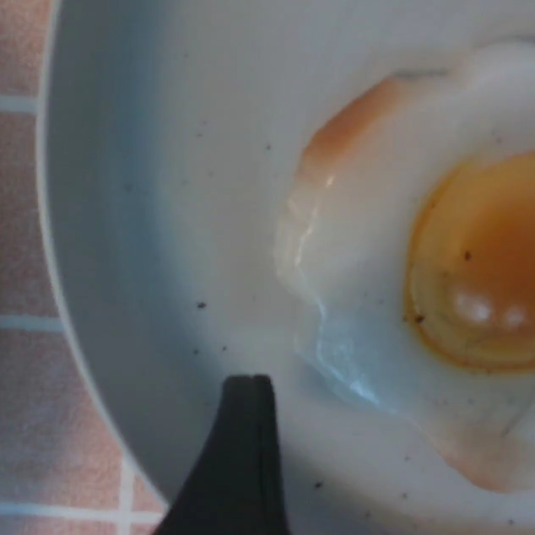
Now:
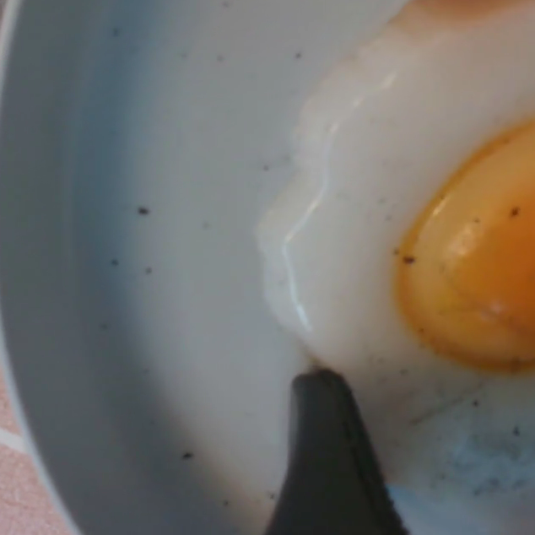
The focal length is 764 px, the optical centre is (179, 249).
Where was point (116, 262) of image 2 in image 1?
[193, 356]
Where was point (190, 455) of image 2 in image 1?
[321, 484]
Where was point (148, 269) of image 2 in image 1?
[220, 352]
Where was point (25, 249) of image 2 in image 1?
[121, 373]
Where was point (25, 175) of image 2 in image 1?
[99, 320]
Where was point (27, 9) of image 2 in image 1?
[55, 209]
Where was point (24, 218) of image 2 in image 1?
[111, 351]
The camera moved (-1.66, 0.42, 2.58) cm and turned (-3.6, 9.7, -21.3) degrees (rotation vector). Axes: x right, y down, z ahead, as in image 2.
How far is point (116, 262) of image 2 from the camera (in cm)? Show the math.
Same point in image 1: (193, 356)
Lens distortion: small
With the camera's turn undone = (193, 356) rotated by (3.6, -9.7, 21.3) degrees = (34, 283)
Parallax in x = 34 − 116 = -82 px
Pixels from centre = 34 − 179 = -145 px
Depth = (focal length × move right − pixels from centre × move ahead) / parallax = (764 × (-1.66) − (-145) × 2.58) / (-82) = (-1268.24 − (-374.1)) / (-82) = -894.14 / (-82) = 10.9 cm
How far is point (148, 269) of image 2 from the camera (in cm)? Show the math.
Same point in image 1: (220, 352)
Lens distortion: small
With the camera's turn undone = (220, 352) rotated by (3.6, -9.7, 21.3) degrees = (62, 289)
Parallax in x = 62 − 148 = -86 px
Pixels from centre = 62 − 179 = -117 px
Depth = (focal length × move right − pixels from centre × move ahead) / parallax = (764 × (-1.66) − (-117) × 2.58) / (-86) = (-1268.24 − (-301.86)) / (-86) = -966.38 / (-86) = 11.2 cm
